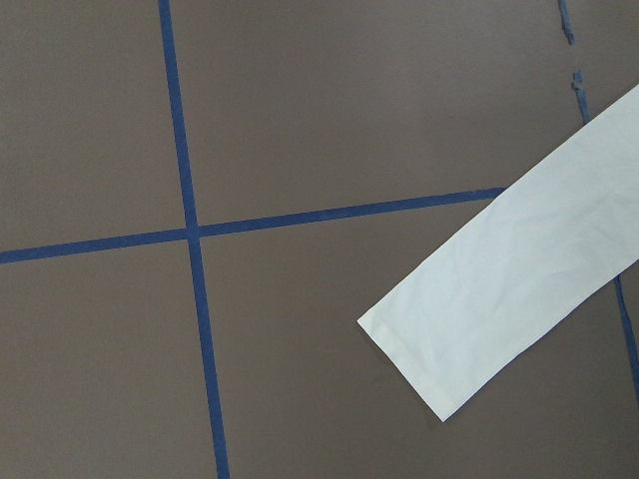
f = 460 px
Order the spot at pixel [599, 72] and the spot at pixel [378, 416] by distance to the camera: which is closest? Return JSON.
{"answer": "spot at pixel [378, 416]"}

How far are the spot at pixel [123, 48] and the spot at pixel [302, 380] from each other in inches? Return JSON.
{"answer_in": 13.3}

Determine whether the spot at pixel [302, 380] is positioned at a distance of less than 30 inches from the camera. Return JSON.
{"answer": true}

